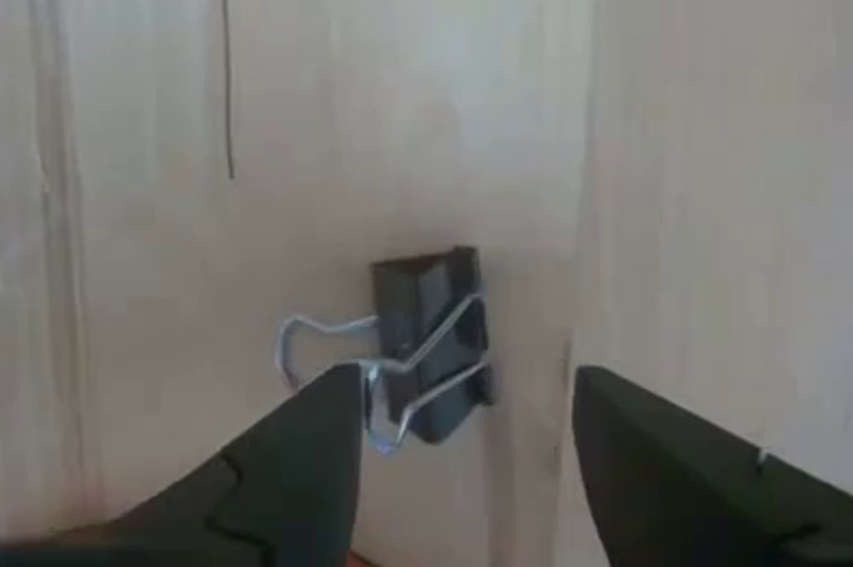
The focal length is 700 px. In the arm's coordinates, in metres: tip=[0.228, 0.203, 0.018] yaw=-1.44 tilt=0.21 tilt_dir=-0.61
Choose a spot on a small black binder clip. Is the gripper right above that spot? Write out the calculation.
Small black binder clip: pixel (435, 346)
Spot straight below the gripper: (454, 349)
Error right in the image ≈ -0.004 m
Error up in the image ≈ 0.001 m
Image right, in the arm's axes = (cos(yaw), sin(yaw)) = (cos(-1.44), sin(-1.44)) = (0.130, -0.991)
Image up, in the arm's axes = (-sin(yaw), cos(yaw)) = (0.991, 0.130)
Move = error right × image right + error up × image up = -0.004 × (0.130, -0.991) + 0.001 × (0.991, 0.130) = (0.000, 0.004) m
Target = tip + move = (0.228, 0.203) + (0.000, 0.004) = (0.228, 0.207) m
Distance to move = √(0.000² + 0.004²) = 0.004 m
Lined up (within 0.02 m)? 0.004 < 0.02, so yes
